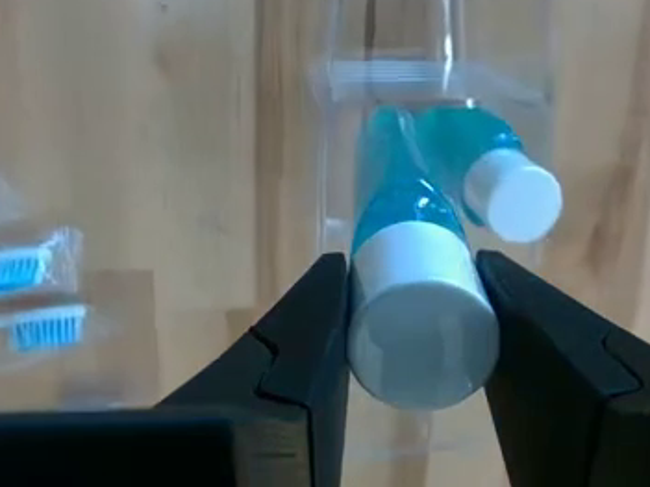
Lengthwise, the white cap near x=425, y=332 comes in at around 28 mm.
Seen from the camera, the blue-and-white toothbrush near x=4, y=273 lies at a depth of 237 mm.
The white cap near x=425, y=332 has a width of 20 mm.
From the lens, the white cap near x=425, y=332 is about 84 mm away.
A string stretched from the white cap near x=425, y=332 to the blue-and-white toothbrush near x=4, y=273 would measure 215 mm.
